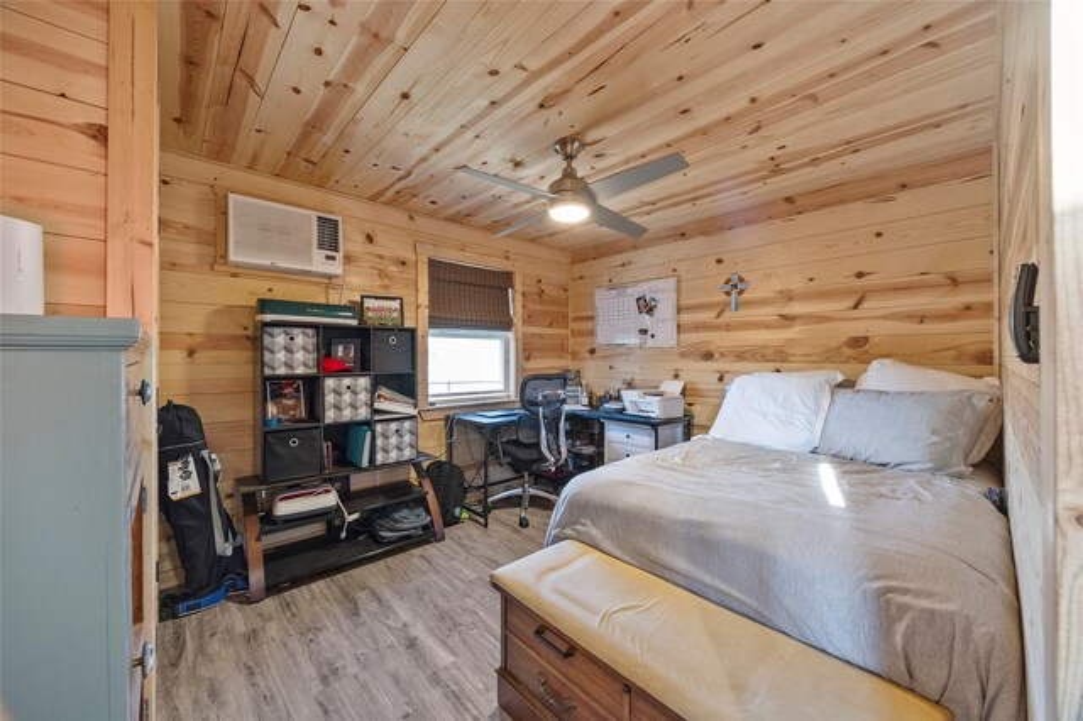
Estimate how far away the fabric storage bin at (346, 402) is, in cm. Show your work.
Opposite edges: (322, 399), (371, 400)
Actual size: about 30.6 cm
Size in the image = sqrt((371 - 322)^2 + (400 - 399)^2) = 49 px
Focal length: about 440 px
Distance = focal length * actual size / size in the image = 440 * 30.6 / 49 = 274.8 cm
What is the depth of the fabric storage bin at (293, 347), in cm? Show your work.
Opposite edges: (261, 350), (318, 350)
Actual size: about 32.4 cm
Size in the image = 318 - 261 = 57 px
Distance = focal length * actual size / size in the image = 440 * 32.4 / 57 = 250.1 cm
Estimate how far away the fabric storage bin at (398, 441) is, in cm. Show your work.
Opposite edges: (395, 419), (395, 463)
Actual size: about 29.3 cm
Size in the image = 463 - 419 = 44 px
Distance = focal length * actual size / size in the image = 440 * 29.3 / 44 = 293.0 cm
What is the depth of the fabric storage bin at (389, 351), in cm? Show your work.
Opposite edges: (369, 351), (415, 351)
Actual size: about 31.0 cm
Size in the image = 415 - 369 = 46 px
Distance = focal length * actual size / size in the image = 440 * 31.0 / 46 = 296.5 cm
